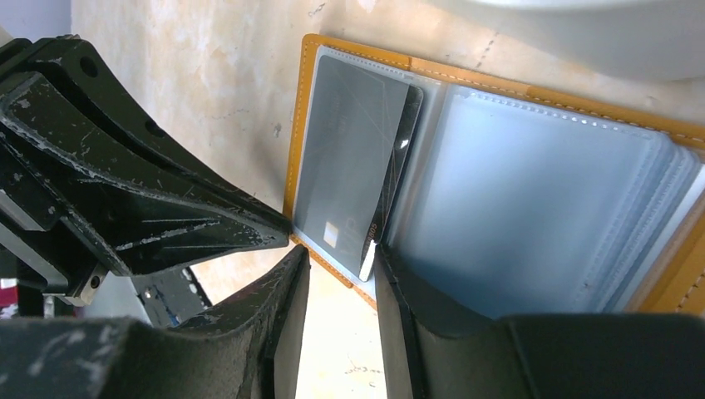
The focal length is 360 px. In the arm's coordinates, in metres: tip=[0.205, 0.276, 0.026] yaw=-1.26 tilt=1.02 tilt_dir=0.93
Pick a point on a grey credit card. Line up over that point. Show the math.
Grey credit card: at (366, 105)
Spot straight below the gripper: (358, 247)
Gap right in the image: about 0.006 m
Gap up in the image: about 0.059 m
Image right, in the arm's axes = (cos(yaw), sin(yaw)) = (cos(-1.26), sin(-1.26)) = (0.306, -0.952)
Image up, in the arm's axes = (-sin(yaw), cos(yaw)) = (0.952, 0.306)
Move = gap right * image right + gap up * image up = 0.006 * (0.306, -0.952) + 0.059 * (0.952, 0.306) = (0.058, 0.012) m
New position = tip + move = (0.205, 0.276) + (0.058, 0.012) = (0.263, 0.288) m
Distance to move = sqrt(0.058^2 + 0.012^2) = 0.059 m
Lined up before the move (within 0.02 m)? 0.059 >= 0.02, so no
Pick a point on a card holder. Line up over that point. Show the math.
Card holder: at (654, 297)
Spot straight below the gripper: (358, 247)
Gap right in the image: about 0.100 m
Gap up in the image: about 0.005 m (measured parallel to the ground, though from here the point appears below the landing spot)
Image right, in the arm's axes = (cos(yaw), sin(yaw)) = (cos(-1.26), sin(-1.26)) = (0.306, -0.952)
Image up, in the arm's axes = (-sin(yaw), cos(yaw)) = (0.952, 0.306)
Move = gap right * image right + gap up * image up = 0.100 * (0.306, -0.952) + 0.005 * (0.952, 0.306) = (0.035, -0.094) m
New position = tip + move = (0.205, 0.276) + (0.035, -0.094) = (0.240, 0.182) m
Distance to move = sqrt(0.035^2 + (-0.094)^2) = 0.100 m
Lined up before the move (within 0.02 m)? 0.100 >= 0.02, so no
